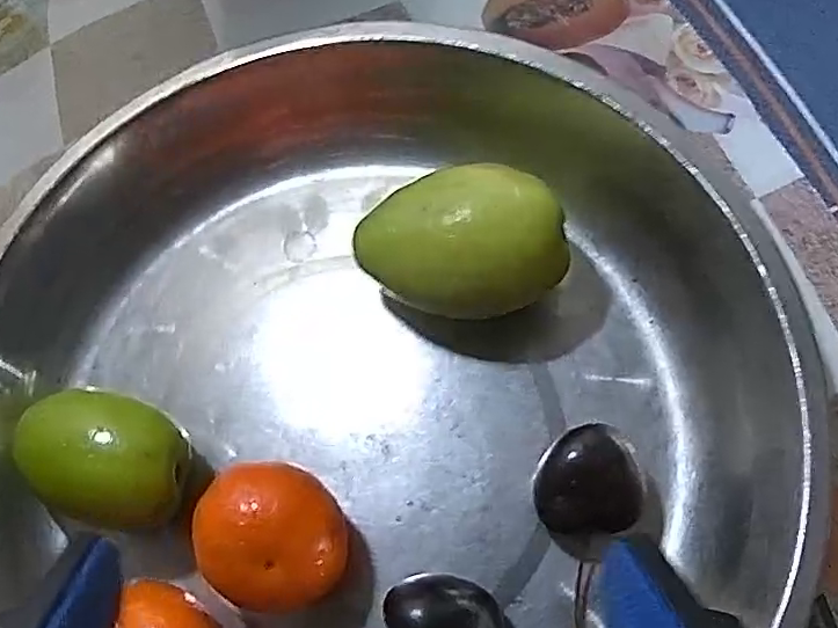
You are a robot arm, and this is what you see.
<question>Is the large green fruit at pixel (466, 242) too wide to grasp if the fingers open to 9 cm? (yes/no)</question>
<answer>no</answer>
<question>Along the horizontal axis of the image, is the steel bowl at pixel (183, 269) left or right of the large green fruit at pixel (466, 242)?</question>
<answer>left</answer>
